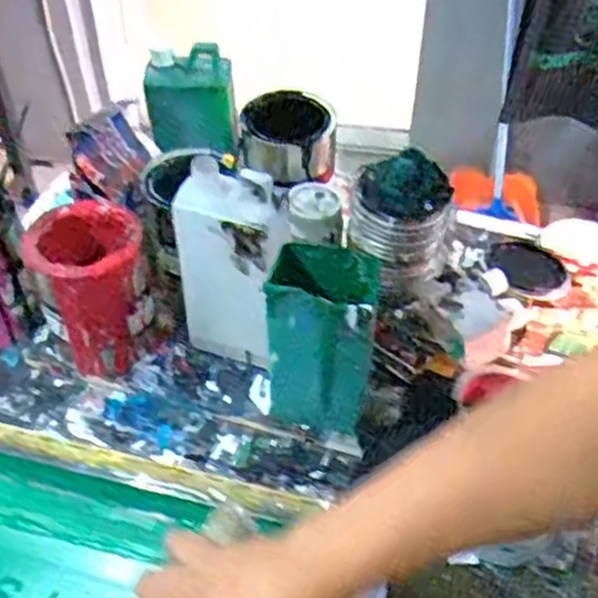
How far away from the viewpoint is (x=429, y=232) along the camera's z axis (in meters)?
0.81

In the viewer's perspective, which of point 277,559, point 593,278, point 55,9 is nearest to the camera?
point 277,559

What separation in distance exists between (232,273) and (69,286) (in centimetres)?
15.2

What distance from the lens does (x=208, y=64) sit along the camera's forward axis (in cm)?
86.3

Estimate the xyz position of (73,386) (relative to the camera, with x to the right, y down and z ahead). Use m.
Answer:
(-0.236, 0.092, 0.819)

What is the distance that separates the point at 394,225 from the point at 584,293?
27.2cm

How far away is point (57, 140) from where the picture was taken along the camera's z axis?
90.34 inches

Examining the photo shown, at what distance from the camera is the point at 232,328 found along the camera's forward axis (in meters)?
0.80

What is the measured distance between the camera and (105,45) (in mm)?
2424

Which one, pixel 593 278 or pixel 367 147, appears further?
pixel 367 147

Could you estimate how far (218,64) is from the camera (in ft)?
2.81

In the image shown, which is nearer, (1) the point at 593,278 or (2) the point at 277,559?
(2) the point at 277,559

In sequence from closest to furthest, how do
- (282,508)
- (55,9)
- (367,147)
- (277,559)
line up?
(277,559) → (282,508) → (55,9) → (367,147)

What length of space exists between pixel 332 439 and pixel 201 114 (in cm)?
40.3

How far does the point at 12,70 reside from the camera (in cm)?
214.4

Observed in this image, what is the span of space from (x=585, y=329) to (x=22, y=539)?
2.099 ft

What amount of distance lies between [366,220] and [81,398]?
0.35m

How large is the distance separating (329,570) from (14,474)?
406 mm

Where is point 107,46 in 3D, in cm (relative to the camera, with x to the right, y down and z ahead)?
(-57.7, -76.1, 242.6)

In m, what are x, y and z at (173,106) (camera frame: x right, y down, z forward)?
(-0.142, -0.218, 0.904)

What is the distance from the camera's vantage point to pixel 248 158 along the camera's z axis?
0.89 metres

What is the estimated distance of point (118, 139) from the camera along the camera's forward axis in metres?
0.84

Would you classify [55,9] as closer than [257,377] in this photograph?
No
